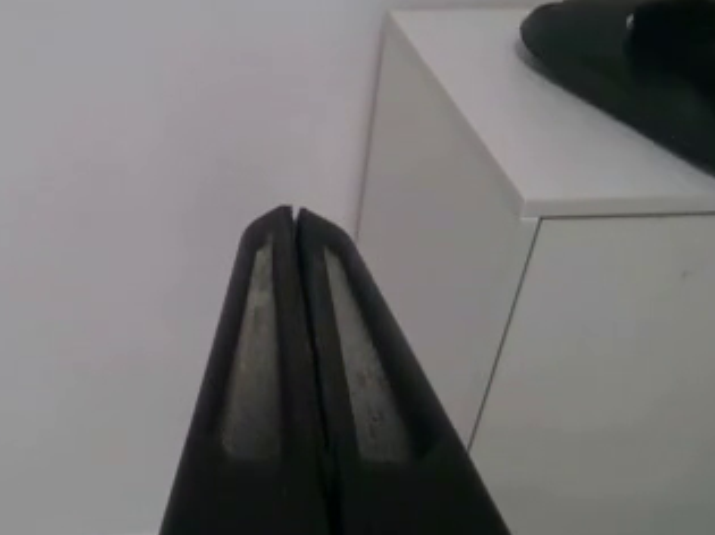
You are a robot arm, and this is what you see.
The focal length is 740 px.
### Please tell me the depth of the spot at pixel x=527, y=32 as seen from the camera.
51.0 centimeters

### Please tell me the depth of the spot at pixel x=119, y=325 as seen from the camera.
72.3 centimeters

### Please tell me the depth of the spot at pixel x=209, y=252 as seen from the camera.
70.0 centimeters

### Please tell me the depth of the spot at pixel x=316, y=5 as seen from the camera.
59.6 centimeters

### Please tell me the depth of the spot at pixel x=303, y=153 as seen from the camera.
66.4 centimeters

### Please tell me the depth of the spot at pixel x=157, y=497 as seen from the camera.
85.4 centimeters

